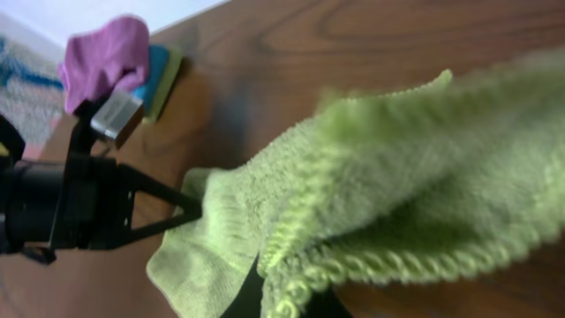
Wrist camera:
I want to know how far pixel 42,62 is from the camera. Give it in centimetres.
About 91.4 cm.

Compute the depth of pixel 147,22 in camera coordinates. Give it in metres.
It's roughly 0.615 m from the lens.

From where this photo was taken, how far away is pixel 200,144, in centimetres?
About 32.5 cm.

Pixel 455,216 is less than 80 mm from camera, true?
No

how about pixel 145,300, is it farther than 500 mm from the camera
No

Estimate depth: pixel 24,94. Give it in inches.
34.4 in.

